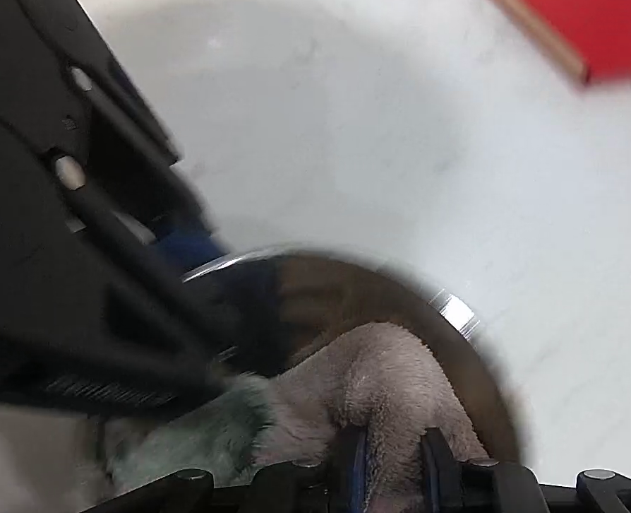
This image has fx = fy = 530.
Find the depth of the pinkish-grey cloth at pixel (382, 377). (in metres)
Somewhere near 0.132 m.
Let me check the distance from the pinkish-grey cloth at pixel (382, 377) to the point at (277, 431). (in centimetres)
It's about 3.2 cm.
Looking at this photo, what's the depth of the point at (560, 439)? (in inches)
8.2 in or so.
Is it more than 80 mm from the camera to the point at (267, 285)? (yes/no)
Yes.
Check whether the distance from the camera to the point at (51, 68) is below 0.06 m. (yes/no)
No.
